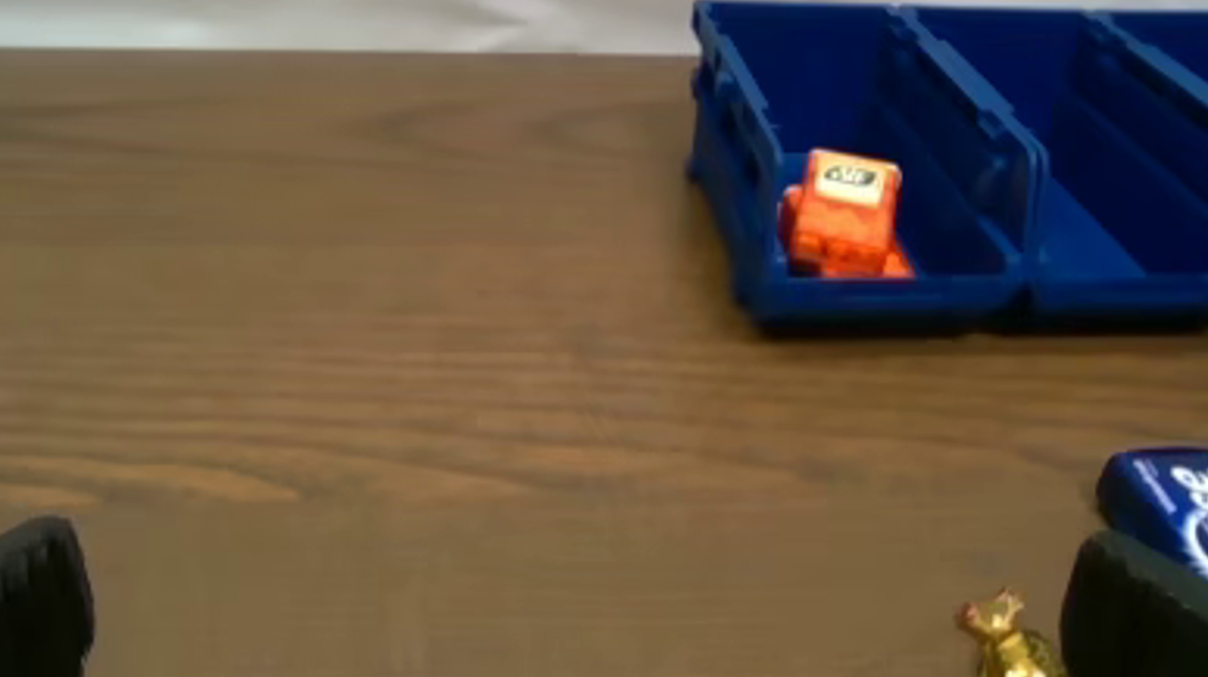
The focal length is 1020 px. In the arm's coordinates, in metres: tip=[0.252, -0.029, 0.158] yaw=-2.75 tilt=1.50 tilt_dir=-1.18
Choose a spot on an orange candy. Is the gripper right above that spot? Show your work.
Orange candy: at (838, 213)
Spot straight below the gripper: below the image
Gap right in the image ≈ 0.097 m
Gap up in the image ≈ 0.278 m
Image right, in the arm's axes = (cos(yaw), sin(yaw)) = (cos(-2.75), sin(-2.75)) = (-0.924, -0.382)
Image up, in the arm's axes = (-sin(yaw), cos(yaw)) = (0.382, -0.924)
Move = gap right * image right + gap up * image up = 0.097 * (-0.924, -0.382) + 0.278 * (0.382, -0.924) = (0.017, -0.294) m
Goal = tip + move = (0.252, -0.029) + (0.017, -0.294) = (0.269, -0.323) m
Distance to move = sqrt(0.017^2 + (-0.294)^2) = 0.294 m
Lined up (within 0.02 m)? 0.294 >= 0.02, so no
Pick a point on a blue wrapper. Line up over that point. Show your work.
Blue wrapper: at (1178, 497)
Spot straight below the gripper: below the image
Gap right in the image ≈ 0.184 m
Gap up in the image ≈ 0.163 m
Image right, in the arm's axes = (cos(yaw), sin(yaw)) = (cos(-2.75), sin(-2.75)) = (-0.924, -0.382)
Image up, in the arm's axes = (-sin(yaw), cos(yaw)) = (0.382, -0.924)
Move = gap right * image right + gap up * image up = 0.184 * (-0.924, -0.382) + 0.163 * (0.382, -0.924) = (-0.108, -0.221) m
Goal = tip + move = (0.252, -0.029) + (-0.108, -0.221) = (0.144, -0.250) m
Distance to move = sqrt((-0.108)^2 + (-0.221)^2) = 0.246 m
Lined up before the move (within 0.02 m)? 0.246 >= 0.02, so no
